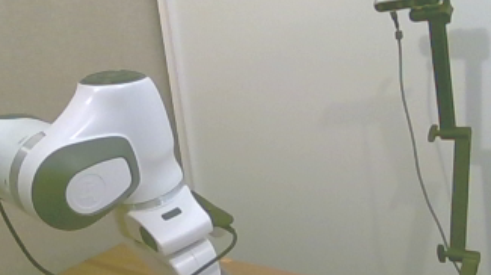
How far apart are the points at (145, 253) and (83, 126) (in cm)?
21.0
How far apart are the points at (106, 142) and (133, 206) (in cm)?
9.0
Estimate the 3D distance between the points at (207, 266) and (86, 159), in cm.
17.2
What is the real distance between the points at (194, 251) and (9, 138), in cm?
22.2
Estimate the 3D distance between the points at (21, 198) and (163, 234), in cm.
14.3
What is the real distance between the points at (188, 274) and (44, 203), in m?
0.164
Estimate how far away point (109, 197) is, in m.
0.574
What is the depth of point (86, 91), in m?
0.585
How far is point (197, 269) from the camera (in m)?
0.618
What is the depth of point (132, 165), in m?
0.586
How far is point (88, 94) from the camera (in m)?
0.582
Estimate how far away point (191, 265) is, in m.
0.615
